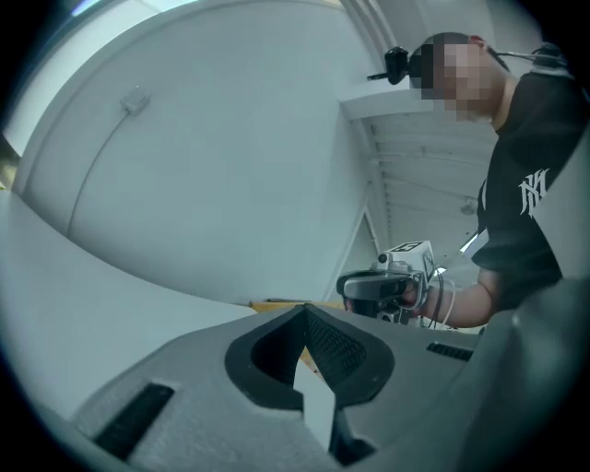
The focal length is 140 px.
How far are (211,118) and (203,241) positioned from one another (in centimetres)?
54.8

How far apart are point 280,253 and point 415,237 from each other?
346.3cm

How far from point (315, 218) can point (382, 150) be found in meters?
1.370

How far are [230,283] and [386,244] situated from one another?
441.2 centimetres

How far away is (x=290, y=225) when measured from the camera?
92.4cm

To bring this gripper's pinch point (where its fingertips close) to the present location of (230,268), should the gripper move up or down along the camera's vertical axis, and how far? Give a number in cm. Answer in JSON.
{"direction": "down", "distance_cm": 12.0}

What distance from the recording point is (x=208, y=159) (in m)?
0.488

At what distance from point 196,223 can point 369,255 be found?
401.5 cm

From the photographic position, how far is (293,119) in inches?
27.87

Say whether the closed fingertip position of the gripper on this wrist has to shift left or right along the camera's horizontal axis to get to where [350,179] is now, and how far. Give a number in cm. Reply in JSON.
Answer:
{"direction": "right", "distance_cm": 57.6}

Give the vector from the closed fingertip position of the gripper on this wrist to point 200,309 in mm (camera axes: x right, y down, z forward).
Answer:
(-358, 214, 304)

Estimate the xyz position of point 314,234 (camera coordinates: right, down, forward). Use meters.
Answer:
(0.150, -0.011, 1.147)

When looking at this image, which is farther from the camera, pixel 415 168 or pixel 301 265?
pixel 415 168

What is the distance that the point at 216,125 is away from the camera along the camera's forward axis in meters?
0.459

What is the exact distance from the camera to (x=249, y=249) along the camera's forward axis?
741 millimetres

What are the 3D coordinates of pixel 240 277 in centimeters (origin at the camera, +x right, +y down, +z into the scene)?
(-31.9, 23.7, 73.6)

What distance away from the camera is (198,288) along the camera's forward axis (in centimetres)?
57.2

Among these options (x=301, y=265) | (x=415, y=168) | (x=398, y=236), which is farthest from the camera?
(x=398, y=236)

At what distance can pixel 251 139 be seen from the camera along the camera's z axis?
0.587 meters

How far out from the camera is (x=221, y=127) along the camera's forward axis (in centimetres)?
47.7

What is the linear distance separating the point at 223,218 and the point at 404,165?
2.116 meters

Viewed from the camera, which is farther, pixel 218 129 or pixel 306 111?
pixel 306 111

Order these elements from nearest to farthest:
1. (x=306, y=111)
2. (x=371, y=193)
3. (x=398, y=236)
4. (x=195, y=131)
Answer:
(x=195, y=131)
(x=306, y=111)
(x=371, y=193)
(x=398, y=236)

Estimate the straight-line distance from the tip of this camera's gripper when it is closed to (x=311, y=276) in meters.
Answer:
1.211

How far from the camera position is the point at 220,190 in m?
0.561

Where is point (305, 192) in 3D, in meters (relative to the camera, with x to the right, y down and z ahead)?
(0.062, -0.306, 0.944)
